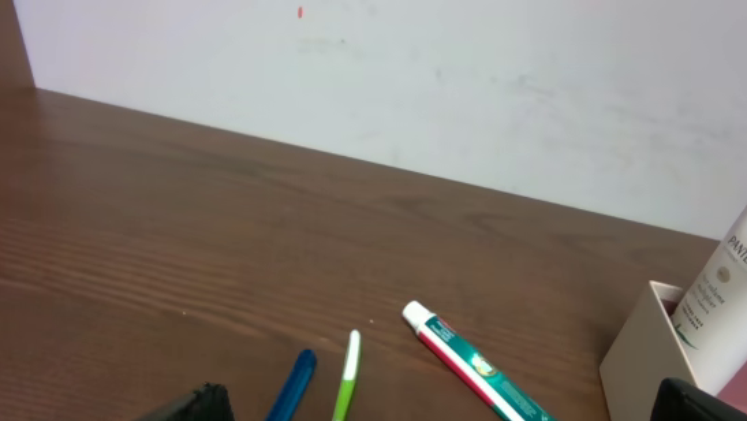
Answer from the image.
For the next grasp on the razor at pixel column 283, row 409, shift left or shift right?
left
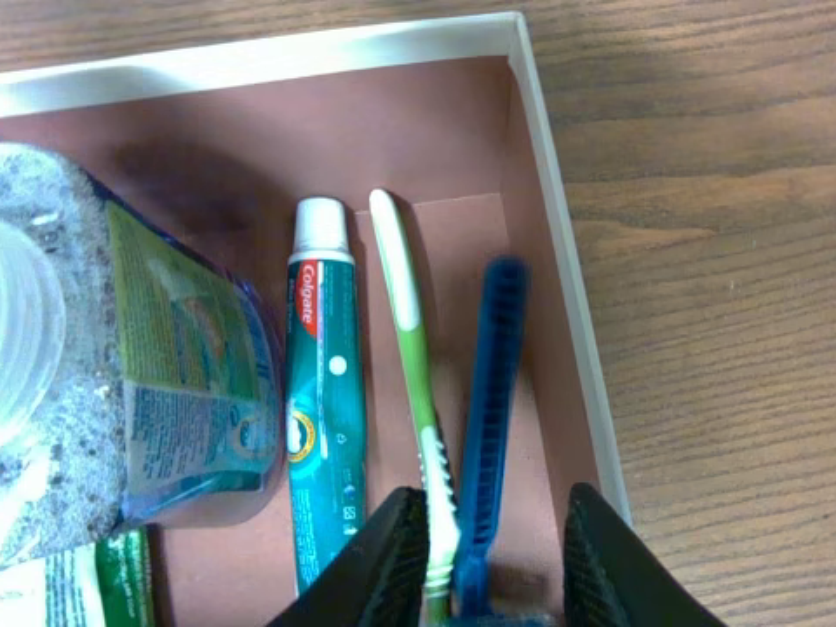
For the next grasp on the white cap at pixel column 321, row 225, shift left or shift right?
left
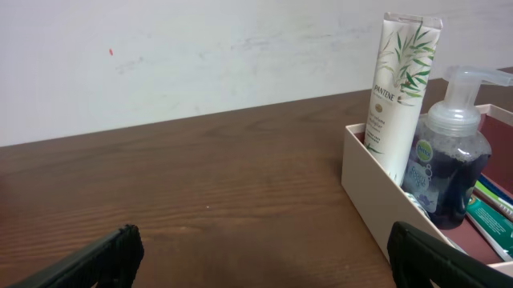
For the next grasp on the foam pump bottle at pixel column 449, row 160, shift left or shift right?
right
